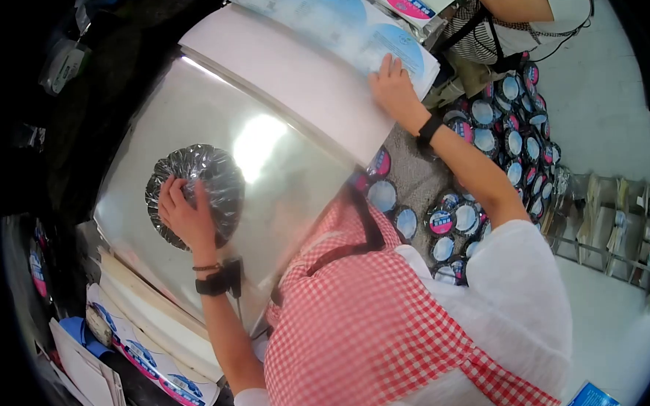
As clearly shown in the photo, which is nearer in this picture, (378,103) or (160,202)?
(160,202)

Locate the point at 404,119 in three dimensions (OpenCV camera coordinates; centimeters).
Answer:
(13.2, -14.4, 35.1)

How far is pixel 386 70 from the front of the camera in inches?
14.13

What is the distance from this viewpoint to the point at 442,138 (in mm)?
312

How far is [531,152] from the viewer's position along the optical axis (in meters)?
1.030

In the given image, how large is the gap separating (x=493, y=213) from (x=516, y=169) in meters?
1.276

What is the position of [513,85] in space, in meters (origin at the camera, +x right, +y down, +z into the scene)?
(1.132, -0.758, 0.892)

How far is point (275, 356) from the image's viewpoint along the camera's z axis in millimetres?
211

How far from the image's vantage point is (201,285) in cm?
31.7

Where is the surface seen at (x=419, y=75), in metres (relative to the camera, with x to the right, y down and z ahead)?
(0.189, -0.267, 0.386)

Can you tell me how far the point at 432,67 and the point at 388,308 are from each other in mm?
478

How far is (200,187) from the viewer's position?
33.6 centimetres

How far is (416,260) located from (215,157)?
1.230ft

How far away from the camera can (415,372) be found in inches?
5.17

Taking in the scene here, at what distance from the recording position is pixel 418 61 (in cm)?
37.9

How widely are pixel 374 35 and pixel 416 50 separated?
9.7 centimetres

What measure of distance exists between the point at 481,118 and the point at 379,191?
0.763 metres

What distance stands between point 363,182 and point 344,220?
0.649 metres

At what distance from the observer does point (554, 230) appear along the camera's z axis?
1365mm
